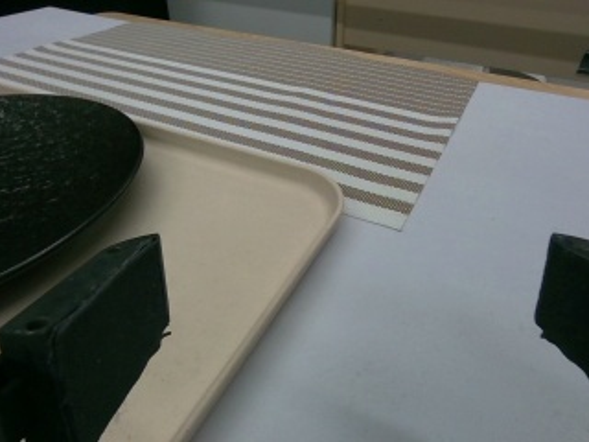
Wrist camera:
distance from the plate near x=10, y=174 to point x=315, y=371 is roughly 20cm
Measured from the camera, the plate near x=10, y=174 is 23cm away.
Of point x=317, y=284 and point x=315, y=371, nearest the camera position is point x=315, y=371.
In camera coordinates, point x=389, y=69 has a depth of 41cm.
